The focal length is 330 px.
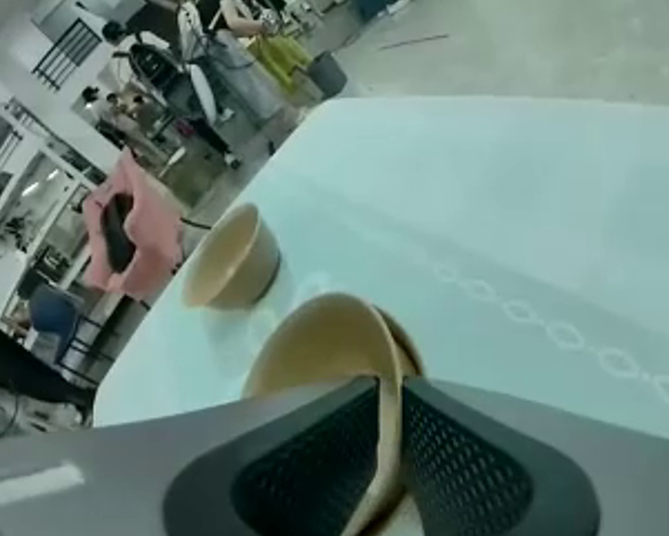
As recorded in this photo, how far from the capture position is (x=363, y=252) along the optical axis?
10.42 inches

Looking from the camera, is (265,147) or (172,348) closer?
(172,348)

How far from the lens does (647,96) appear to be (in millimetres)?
723

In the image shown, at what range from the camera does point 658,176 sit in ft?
0.413

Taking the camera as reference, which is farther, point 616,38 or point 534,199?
point 616,38

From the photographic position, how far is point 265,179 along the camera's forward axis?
47.8cm

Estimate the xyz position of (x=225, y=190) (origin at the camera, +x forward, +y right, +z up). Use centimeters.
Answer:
(295.3, -99.3, 67.9)

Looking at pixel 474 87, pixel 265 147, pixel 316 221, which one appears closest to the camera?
pixel 316 221

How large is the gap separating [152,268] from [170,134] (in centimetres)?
337.6

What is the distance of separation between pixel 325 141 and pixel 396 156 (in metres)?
0.150

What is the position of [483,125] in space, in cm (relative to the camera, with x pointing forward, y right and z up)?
(23.6, 11.9, 11.4)

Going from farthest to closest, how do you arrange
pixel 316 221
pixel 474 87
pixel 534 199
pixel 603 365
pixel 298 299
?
pixel 474 87
pixel 316 221
pixel 298 299
pixel 534 199
pixel 603 365

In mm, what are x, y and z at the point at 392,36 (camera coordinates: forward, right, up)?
(2477, 458, 2014)

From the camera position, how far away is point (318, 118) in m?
0.472

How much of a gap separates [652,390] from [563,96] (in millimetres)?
1335

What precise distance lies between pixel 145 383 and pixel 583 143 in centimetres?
52.7

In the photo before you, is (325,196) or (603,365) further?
(325,196)

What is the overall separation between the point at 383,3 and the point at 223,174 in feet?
8.191

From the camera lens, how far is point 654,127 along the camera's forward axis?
13.4cm

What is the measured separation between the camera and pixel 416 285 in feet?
0.703

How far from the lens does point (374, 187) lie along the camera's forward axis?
0.294 m

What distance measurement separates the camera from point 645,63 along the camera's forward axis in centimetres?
76.0

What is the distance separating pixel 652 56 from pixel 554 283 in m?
1.427
